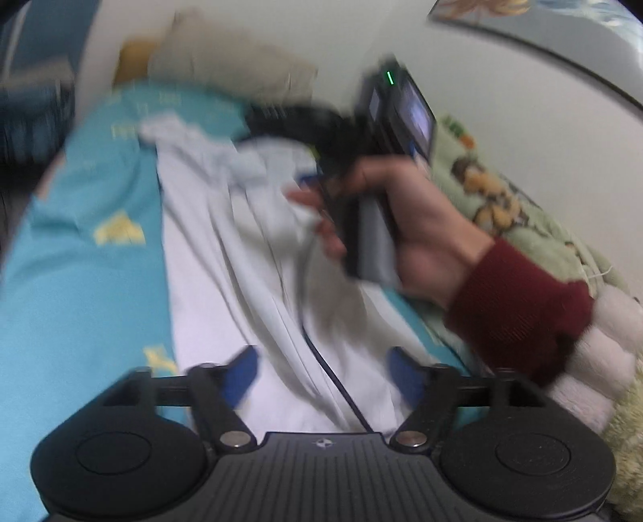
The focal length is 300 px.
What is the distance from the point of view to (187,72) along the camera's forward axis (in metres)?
0.81

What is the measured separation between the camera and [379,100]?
0.19 meters

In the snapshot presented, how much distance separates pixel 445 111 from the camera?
37.92 inches

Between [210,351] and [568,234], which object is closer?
[210,351]

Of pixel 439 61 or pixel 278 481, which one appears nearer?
pixel 278 481

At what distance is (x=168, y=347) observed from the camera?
21.9cm

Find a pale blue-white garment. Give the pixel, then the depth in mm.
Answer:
[241, 256], 312 mm

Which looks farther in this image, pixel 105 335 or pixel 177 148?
pixel 177 148

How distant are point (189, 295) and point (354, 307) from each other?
6.84 inches

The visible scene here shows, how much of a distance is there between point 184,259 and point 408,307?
326 millimetres

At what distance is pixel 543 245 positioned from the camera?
361 millimetres

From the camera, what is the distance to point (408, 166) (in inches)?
7.57

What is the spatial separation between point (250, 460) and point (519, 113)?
1.13 meters

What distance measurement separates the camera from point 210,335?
23.9 centimetres

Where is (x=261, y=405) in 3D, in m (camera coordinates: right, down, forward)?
(-0.046, 0.093, 0.206)

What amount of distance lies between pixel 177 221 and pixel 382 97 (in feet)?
0.89

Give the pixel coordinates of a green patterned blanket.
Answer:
(506, 200)

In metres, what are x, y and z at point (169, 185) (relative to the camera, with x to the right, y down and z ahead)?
(-0.221, -0.136, 0.375)

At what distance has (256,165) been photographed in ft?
1.64

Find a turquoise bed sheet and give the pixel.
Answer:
(80, 260)
